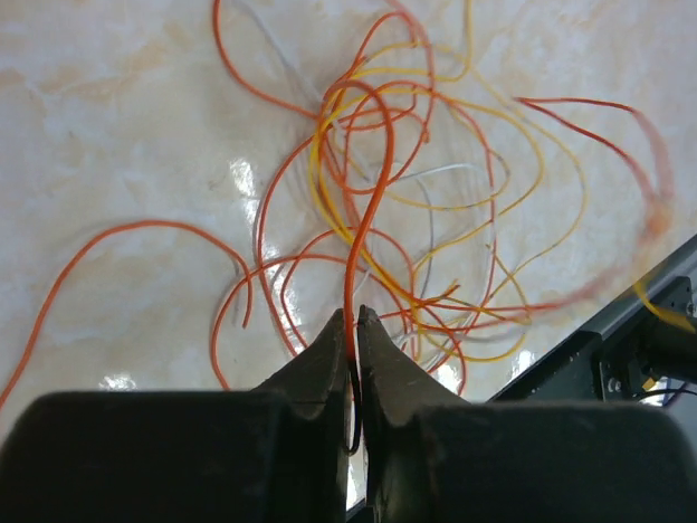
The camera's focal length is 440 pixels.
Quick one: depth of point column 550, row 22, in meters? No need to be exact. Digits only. 0.32
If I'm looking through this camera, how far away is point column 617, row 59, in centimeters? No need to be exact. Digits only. 37
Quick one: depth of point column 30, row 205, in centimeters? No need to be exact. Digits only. 16
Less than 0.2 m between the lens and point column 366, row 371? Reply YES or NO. YES
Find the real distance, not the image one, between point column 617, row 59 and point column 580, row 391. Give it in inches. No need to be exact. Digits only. 11
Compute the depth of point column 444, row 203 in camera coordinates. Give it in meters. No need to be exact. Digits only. 0.27
